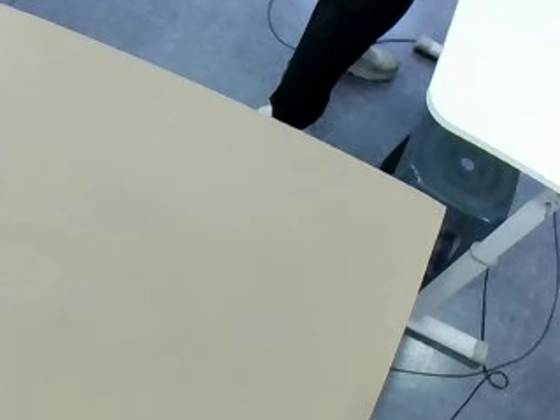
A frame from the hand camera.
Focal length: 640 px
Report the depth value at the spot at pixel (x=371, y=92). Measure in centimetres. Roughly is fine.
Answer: 204 centimetres
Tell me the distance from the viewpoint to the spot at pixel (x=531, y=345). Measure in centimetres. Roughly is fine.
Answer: 176 centimetres
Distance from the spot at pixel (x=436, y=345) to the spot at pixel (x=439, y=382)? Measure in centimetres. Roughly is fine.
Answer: 10 centimetres
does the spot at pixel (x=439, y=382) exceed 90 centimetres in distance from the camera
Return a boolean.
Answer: true
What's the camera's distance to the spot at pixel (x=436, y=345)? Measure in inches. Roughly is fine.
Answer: 67 inches
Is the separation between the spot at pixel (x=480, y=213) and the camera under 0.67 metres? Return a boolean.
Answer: false
